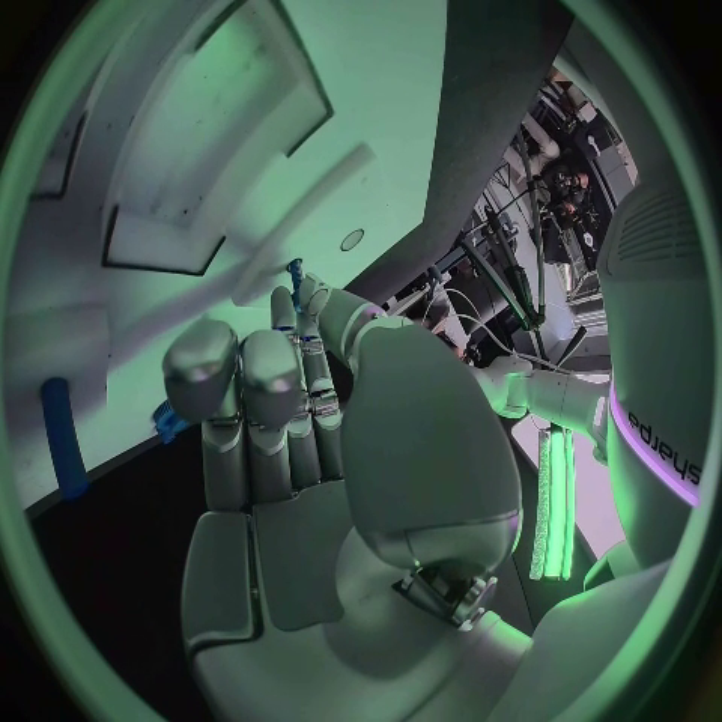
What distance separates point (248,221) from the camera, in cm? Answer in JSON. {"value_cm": 7.9}
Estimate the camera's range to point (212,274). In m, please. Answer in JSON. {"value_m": 0.088}
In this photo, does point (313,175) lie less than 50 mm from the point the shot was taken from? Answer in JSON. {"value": false}
